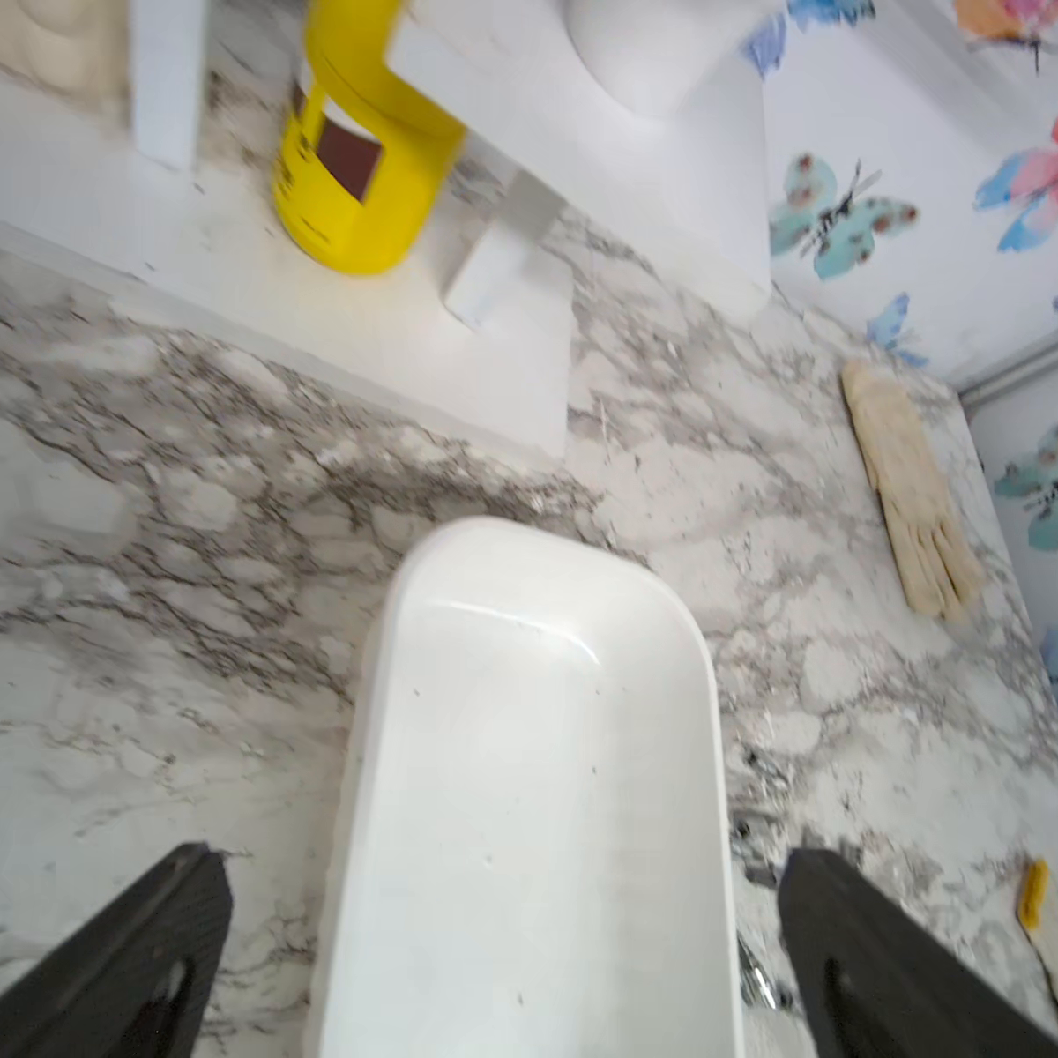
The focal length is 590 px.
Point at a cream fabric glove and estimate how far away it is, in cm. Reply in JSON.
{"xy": [930, 545], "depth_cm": 54.8}
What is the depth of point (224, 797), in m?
0.222
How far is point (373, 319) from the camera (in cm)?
30.8
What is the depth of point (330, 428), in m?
0.292
